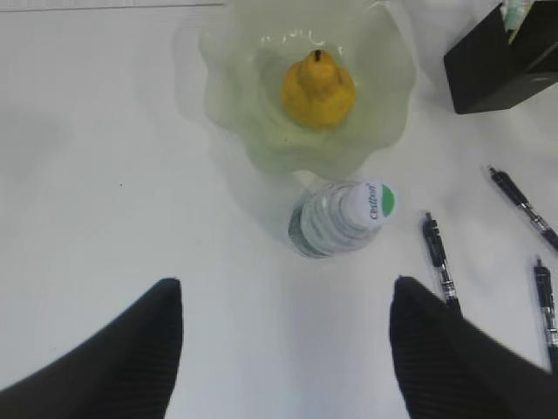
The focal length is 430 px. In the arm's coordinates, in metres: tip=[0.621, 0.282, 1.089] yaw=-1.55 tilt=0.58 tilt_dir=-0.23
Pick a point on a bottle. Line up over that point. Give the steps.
Bottle: pixel (340, 218)
Spot straight below the gripper: (230, 286)
Offset right in the image: about 0.068 m
Offset up in the image: about 0.050 m
Image right, in the arm's axes = (cos(yaw), sin(yaw)) = (cos(-1.55), sin(-1.55)) = (0.021, -1.000)
Image up, in the arm's axes = (-sin(yaw), cos(yaw)) = (1.000, 0.021)
Move = offset right * image right + offset up * image up = 0.068 * (0.021, -1.000) + 0.050 * (1.000, 0.021) = (0.051, -0.067) m
Goal = tip + move = (0.621, 0.282) + (0.051, -0.067) = (0.672, 0.215) m
Length of the move = sqrt(0.051^2 + (-0.067)^2) = 0.084 m
Lined up before moving (within 0.02 m)? 0.084 >= 0.02, so no
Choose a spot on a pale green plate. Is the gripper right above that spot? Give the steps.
Pale green plate: pixel (248, 52)
Spot straight below the gripper: (230, 286)
Offset right in the image: about 0.011 m
Offset up in the image: about 0.245 m
Image right, in the arm's axes = (cos(yaw), sin(yaw)) = (cos(-1.55), sin(-1.55)) = (0.021, -1.000)
Image up, in the arm's axes = (-sin(yaw), cos(yaw)) = (1.000, 0.021)
Move = offset right * image right + offset up * image up = 0.011 * (0.021, -1.000) + 0.245 * (1.000, 0.021) = (0.245, -0.006) m
Goal = tip + move = (0.621, 0.282) + (0.245, -0.006) = (0.866, 0.276) m
Length of the move = sqrt(0.245^2 + (-0.006)^2) = 0.245 m
Lined up (within 0.02 m)? 0.245 >= 0.02, so no
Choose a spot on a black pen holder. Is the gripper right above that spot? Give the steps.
Black pen holder: pixel (494, 74)
Spot straight below the gripper: (230, 286)
Offset right in the image: about 0.251 m
Offset up in the image: about 0.212 m
Image right, in the arm's axes = (cos(yaw), sin(yaw)) = (cos(-1.55), sin(-1.55)) = (0.021, -1.000)
Image up, in the arm's axes = (-sin(yaw), cos(yaw)) = (1.000, 0.021)
Move = offset right * image right + offset up * image up = 0.251 * (0.021, -1.000) + 0.212 * (1.000, 0.021) = (0.217, -0.247) m
Goal = tip + move = (0.621, 0.282) + (0.217, -0.247) = (0.838, 0.035) m
Length of the move = sqrt(0.217^2 + (-0.247)^2) = 0.329 m
Lined up (within 0.02 m)? 0.329 >= 0.02, so no
